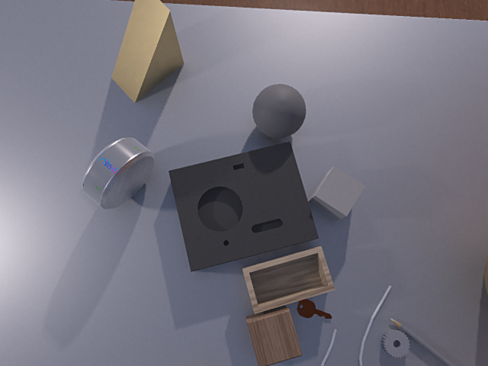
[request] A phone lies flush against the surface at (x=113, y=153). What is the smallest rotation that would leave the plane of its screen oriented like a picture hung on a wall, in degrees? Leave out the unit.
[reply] 72
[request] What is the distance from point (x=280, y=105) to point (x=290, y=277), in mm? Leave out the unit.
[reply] 206
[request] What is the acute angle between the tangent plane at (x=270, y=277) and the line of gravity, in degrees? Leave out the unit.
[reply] 90
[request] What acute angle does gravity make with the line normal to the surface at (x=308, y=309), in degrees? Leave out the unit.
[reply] 0
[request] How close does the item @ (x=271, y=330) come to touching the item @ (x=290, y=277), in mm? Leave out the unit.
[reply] 4
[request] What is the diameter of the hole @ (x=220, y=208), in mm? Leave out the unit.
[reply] 54
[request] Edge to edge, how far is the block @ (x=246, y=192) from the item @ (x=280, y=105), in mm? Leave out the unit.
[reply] 7
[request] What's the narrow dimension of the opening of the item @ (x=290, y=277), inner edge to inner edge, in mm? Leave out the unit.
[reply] 38
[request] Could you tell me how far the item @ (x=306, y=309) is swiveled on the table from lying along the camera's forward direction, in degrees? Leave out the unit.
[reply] 75
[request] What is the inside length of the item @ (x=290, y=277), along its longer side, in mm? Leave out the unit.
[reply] 82
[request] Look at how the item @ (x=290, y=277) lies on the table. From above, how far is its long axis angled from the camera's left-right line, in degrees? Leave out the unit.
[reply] 16
